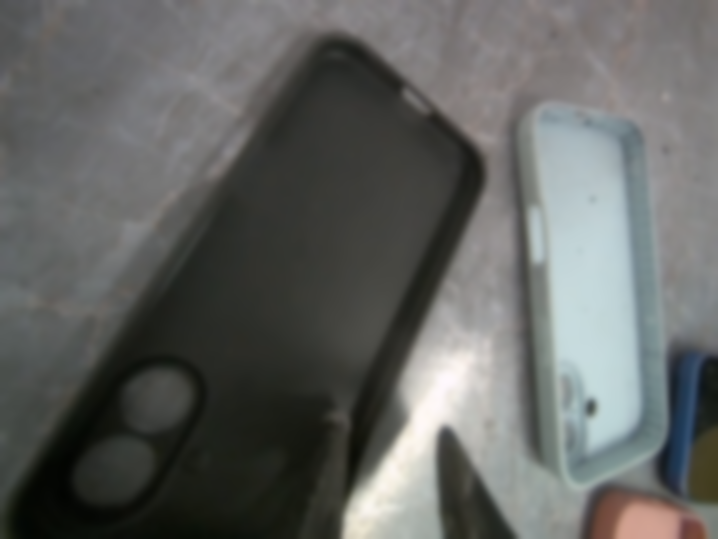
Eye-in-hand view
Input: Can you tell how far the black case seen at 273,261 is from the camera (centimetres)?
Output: 9.7 cm
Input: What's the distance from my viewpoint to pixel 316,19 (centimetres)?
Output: 10.4 cm
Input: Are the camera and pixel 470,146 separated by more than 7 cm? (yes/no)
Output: Yes
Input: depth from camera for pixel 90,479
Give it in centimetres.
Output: 8.5 cm
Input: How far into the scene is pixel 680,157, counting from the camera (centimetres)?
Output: 15.6 cm
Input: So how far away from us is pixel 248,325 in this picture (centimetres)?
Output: 9.5 cm
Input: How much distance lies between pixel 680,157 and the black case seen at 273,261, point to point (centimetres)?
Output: 22.9 cm
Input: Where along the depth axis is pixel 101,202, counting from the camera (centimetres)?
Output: 8.8 cm
